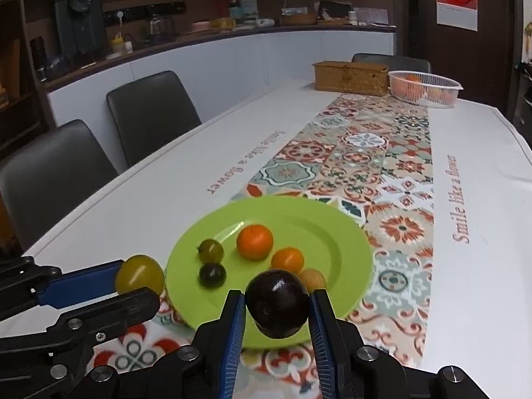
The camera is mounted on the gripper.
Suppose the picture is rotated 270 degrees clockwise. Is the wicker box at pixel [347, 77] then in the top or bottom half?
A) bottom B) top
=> B
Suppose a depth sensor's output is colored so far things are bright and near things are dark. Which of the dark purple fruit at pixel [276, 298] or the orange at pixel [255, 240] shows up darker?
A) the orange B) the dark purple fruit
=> B
